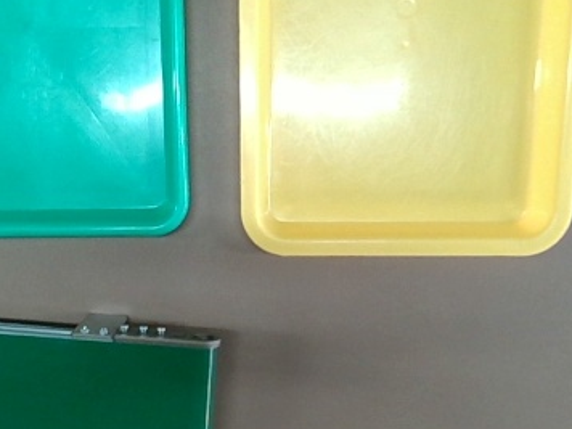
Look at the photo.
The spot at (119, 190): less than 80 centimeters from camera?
yes
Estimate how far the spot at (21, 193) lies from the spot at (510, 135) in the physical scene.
40.9 centimeters
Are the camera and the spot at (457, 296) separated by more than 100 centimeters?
no
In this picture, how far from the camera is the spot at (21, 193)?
51.5 centimeters
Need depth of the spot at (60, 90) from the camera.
50.9 centimeters
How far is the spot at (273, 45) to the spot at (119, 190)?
17.3 centimeters
